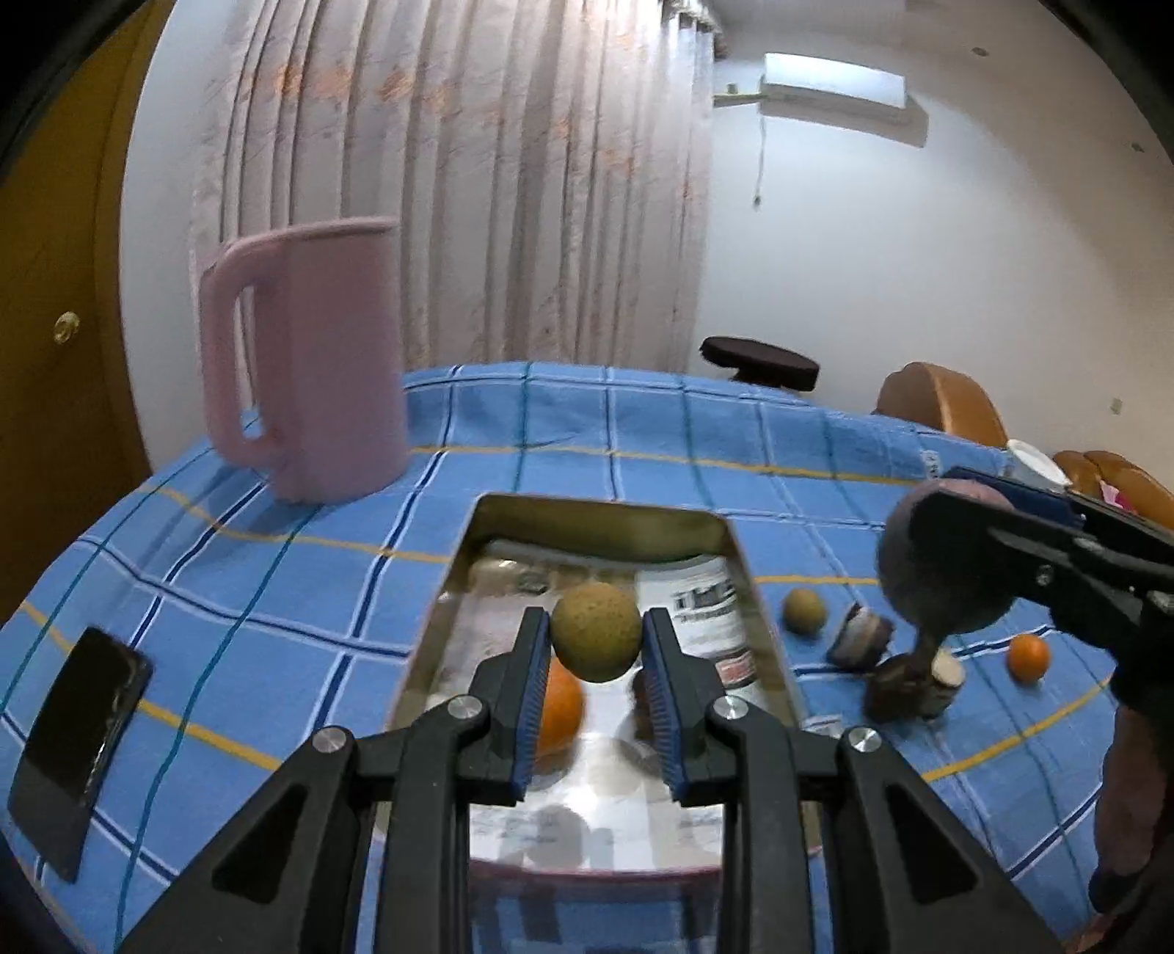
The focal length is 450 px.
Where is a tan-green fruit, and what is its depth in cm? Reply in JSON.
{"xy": [596, 641], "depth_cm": 10.9}
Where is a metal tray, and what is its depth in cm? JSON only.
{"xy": [602, 517], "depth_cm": 26.6}
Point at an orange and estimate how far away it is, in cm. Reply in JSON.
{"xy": [560, 708], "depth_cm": 15.7}
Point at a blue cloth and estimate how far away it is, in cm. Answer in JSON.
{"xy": [293, 587], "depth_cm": 22.7}
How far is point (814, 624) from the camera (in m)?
0.231
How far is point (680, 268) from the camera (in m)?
2.134
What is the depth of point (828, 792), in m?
0.061
